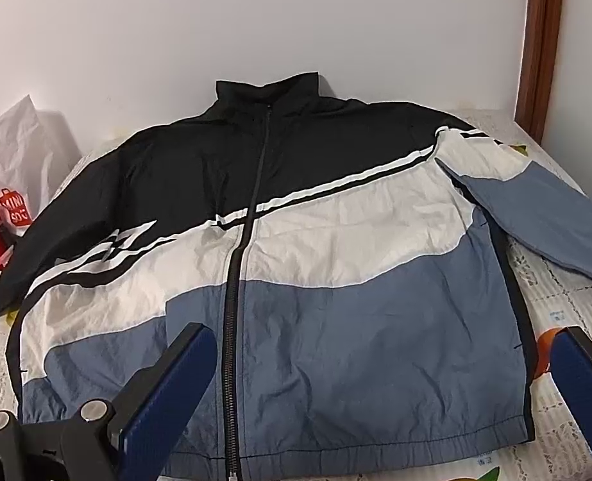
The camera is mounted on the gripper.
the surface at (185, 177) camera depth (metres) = 0.62
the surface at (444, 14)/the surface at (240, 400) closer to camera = surface at (240, 400)
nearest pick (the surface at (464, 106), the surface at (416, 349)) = surface at (416, 349)
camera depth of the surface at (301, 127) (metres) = 0.70
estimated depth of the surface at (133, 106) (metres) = 0.76
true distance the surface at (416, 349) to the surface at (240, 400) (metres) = 0.16
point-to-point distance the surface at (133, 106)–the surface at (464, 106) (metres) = 0.71
